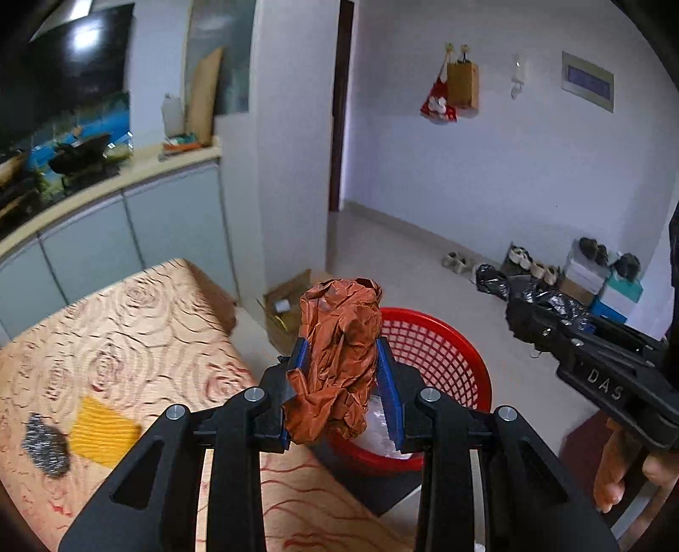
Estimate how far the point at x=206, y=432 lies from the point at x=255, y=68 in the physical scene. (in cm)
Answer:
81.1
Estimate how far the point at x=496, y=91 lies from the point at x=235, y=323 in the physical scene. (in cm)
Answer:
187.0
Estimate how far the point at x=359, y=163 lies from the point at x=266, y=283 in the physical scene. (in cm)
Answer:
160.3
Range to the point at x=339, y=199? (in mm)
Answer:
2348
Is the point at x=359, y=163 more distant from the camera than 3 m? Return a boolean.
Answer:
False
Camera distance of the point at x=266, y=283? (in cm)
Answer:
97.5
